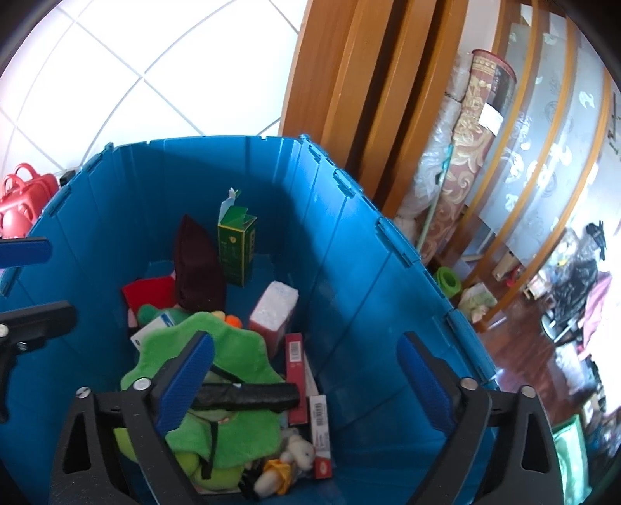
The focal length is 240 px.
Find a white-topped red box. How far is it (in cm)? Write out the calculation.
Location: (271, 314)
Opposite edges: (253, 310), (287, 326)
Span in pixels = sqrt((287 - 253)**2 + (326 - 310)**2) = 38 px
Real span ~ 5.6 cm
Distance = focal length * real span / span in pixels = 240 * 5.6 / 38 = 35.4 cm
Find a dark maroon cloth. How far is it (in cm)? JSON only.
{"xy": [198, 268], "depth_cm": 37.2}
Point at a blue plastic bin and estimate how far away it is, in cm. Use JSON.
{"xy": [349, 272], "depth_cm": 28.2}
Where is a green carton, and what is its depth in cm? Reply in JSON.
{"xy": [237, 248], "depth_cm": 43.4}
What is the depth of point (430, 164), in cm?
73.1
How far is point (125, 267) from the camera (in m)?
0.352
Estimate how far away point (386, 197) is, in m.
0.816
